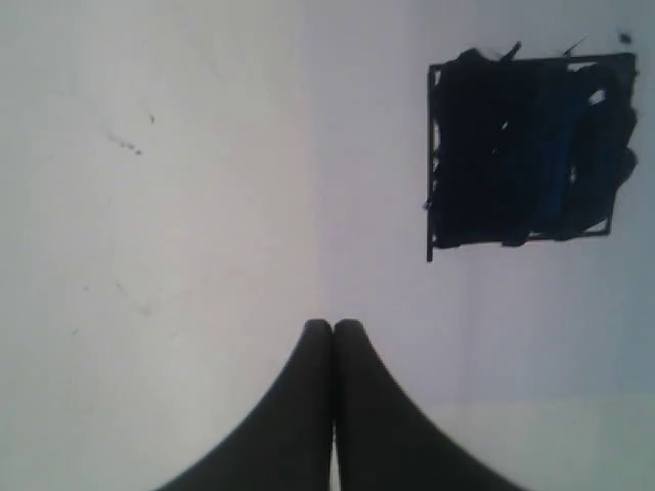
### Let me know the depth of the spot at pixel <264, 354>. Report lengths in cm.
24.8

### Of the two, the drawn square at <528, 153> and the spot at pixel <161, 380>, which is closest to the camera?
drawn square at <528, 153>

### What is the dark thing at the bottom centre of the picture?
It is the gripper, with its two fingers close together.

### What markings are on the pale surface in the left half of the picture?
Small, faint dark smudges

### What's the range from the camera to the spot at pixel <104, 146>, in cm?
20.6

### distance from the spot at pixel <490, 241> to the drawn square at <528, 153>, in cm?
4.2

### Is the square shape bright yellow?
No, it's very dark, nearly black.

